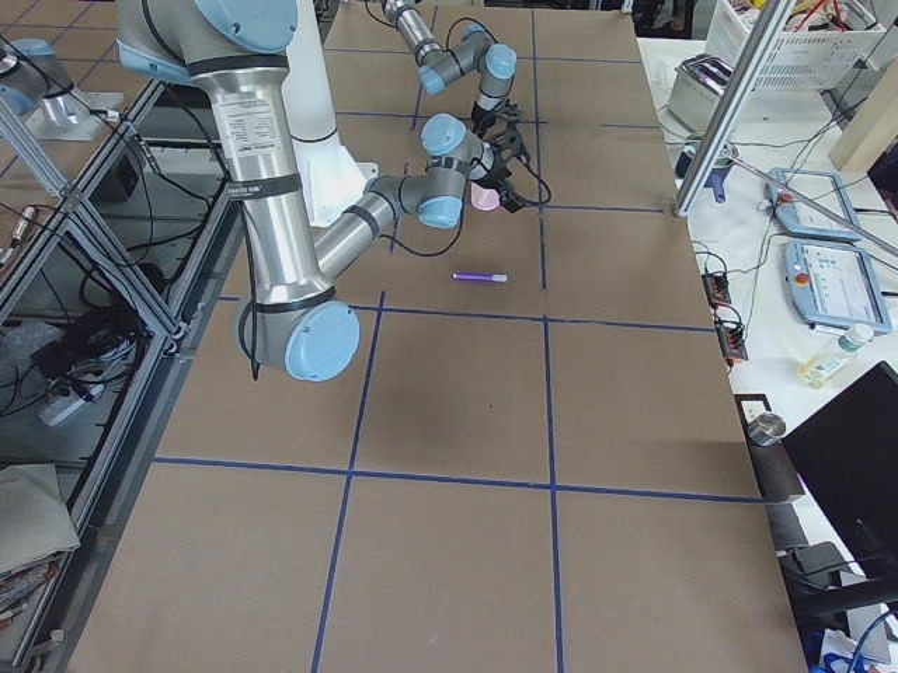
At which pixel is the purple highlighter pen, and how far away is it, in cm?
(473, 276), 130.7 cm
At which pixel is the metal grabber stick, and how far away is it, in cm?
(874, 239), 151.2 cm
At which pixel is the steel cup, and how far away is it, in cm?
(768, 429), 109.3 cm
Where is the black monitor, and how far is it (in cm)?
(845, 449), 85.2 cm
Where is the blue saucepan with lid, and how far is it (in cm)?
(720, 167), 164.2 cm
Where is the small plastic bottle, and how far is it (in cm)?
(821, 366), 119.2 cm
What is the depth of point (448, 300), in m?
1.27
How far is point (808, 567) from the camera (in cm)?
101.3
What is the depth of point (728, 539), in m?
0.95
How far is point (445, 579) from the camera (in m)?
0.91
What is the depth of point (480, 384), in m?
1.14
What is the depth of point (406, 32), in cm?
146.0
